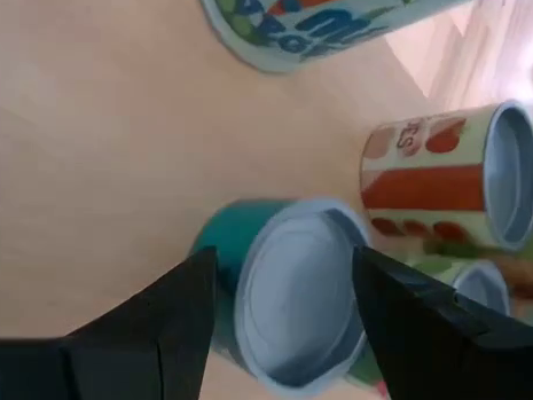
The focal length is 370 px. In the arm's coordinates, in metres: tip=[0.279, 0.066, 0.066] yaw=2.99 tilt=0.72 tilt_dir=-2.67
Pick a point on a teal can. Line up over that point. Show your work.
Teal can: at (291, 303)
Where the gripper would land: (269, 255)
Error right in the image ≈ 0.008 m
Error up in the image ≈ -0.016 m
Image right, in the arm's axes = (cos(yaw), sin(yaw)) = (cos(2.99), sin(2.99)) = (-0.989, 0.151)
Image up, in the arm's axes = (-sin(yaw), cos(yaw)) = (-0.151, -0.989)
Move = error right × image right + error up × image up = 0.008 × (-0.989, 0.151) + (-0.016) × (-0.151, -0.989) = (-0.005, 0.017) m
Target = tip + move = (0.279, 0.066) + (-0.005, 0.017) = (0.274, 0.083) m
Length of the move = √((-0.005)² + 0.017²) = 0.018 m
Already lined up (within 0.02 m)? 0.018 < 0.02, so yes
